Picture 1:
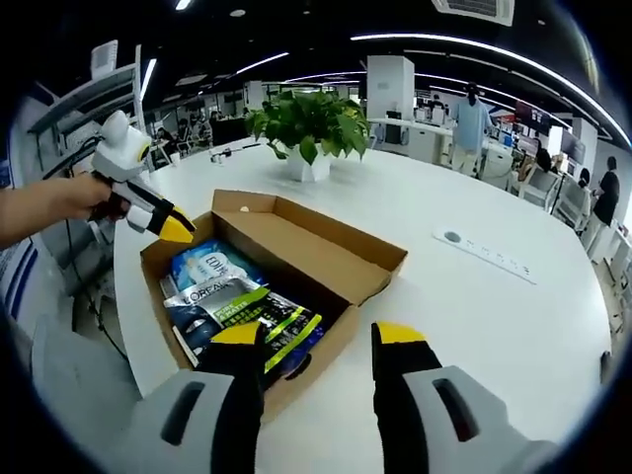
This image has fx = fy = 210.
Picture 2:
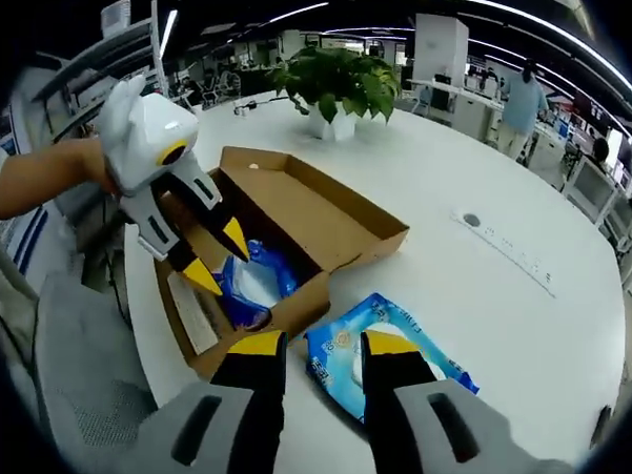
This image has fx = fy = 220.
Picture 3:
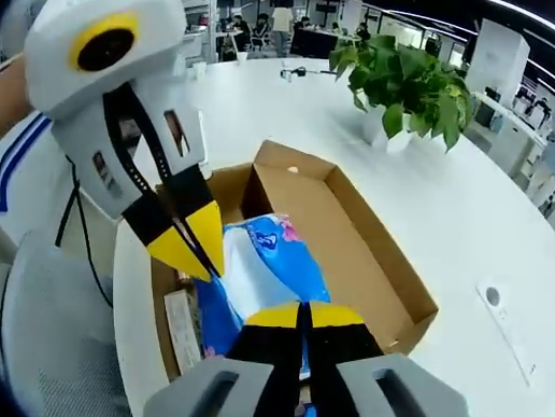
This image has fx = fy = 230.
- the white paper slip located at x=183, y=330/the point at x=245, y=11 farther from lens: the point at x=245, y=11
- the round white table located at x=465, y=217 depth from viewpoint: 38.0 centimetres
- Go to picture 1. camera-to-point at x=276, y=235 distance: 32.6 centimetres
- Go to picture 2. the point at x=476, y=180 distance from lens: 45.9 centimetres
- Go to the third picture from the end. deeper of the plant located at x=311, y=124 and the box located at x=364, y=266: the plant
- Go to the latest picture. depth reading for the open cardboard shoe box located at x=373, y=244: 31.4 centimetres
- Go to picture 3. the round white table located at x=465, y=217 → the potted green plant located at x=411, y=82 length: 32.0 centimetres
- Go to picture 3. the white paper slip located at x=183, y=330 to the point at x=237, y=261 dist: 12.5 centimetres
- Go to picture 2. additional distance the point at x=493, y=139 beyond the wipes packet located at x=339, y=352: 207.5 centimetres
